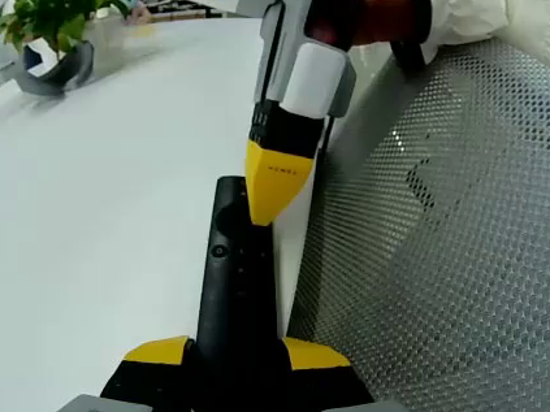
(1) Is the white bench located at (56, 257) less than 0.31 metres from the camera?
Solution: yes
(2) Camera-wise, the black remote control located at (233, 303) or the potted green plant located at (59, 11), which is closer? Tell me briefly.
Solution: Looks like the black remote control.
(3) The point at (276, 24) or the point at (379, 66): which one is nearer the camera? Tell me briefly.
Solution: The point at (276, 24), it seems.
